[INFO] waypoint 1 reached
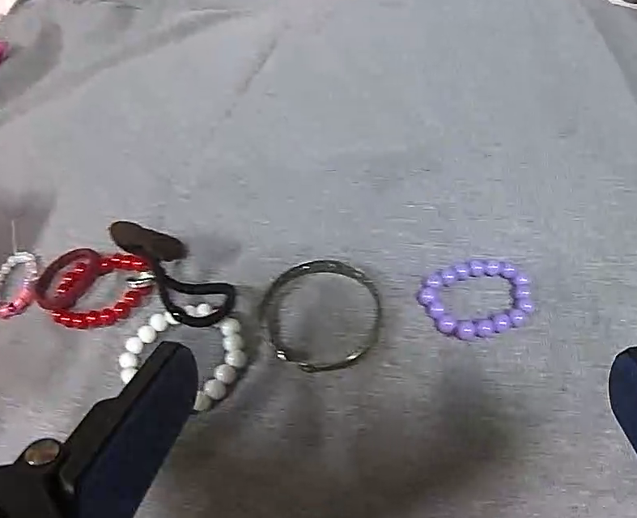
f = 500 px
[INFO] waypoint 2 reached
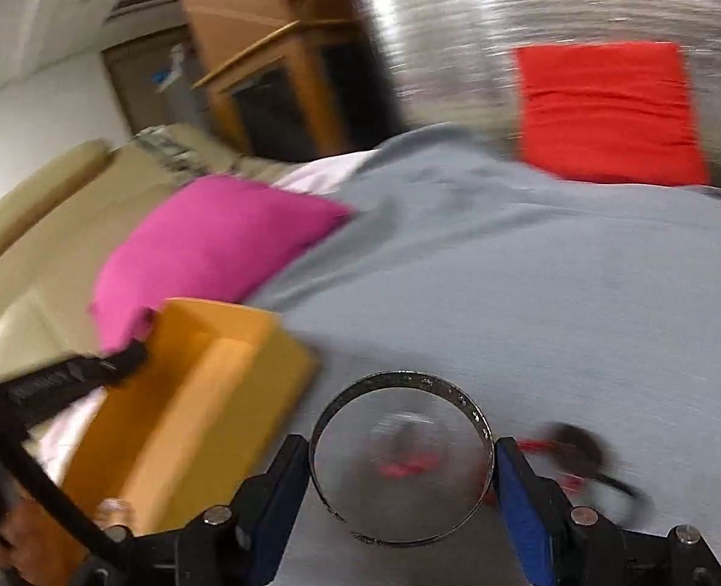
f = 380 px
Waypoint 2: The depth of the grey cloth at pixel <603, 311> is 27 centimetres.
